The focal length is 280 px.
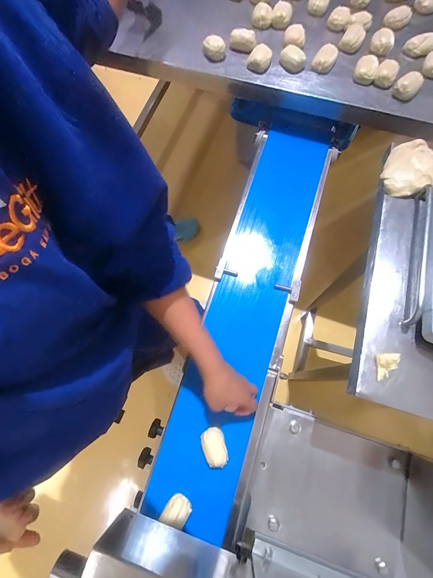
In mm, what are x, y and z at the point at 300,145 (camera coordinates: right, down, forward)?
(213, -363, 701)

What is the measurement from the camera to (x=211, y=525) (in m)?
0.474

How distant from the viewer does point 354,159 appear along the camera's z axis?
1.476 metres

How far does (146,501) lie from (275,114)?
35.63 inches

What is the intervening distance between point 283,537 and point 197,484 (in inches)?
6.97

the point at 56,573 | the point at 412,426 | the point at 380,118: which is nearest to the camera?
the point at 56,573

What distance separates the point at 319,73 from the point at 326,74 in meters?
0.015

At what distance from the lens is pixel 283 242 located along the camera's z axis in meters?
1.033

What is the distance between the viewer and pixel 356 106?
22.77 inches

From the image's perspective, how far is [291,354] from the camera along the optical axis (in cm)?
125.8

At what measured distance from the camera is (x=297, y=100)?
62.7 centimetres

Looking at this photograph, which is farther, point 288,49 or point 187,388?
point 288,49

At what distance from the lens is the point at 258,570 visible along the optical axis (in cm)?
46.4

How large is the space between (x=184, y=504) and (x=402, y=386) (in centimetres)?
39.4

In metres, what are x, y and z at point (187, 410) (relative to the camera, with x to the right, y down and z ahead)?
(-0.056, 0.237, 0.540)

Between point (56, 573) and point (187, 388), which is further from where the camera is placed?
point (187, 388)

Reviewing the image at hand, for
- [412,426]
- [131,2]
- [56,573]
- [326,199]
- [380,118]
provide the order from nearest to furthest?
1. [56,573]
2. [380,118]
3. [131,2]
4. [412,426]
5. [326,199]

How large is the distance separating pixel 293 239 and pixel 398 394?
0.734m

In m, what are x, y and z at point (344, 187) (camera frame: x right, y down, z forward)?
(0.753, -0.600, 1.628)

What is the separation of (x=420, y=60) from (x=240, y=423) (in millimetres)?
852

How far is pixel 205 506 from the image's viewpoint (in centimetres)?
49.0

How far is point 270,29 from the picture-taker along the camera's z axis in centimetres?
65.3

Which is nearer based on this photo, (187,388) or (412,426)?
(187,388)
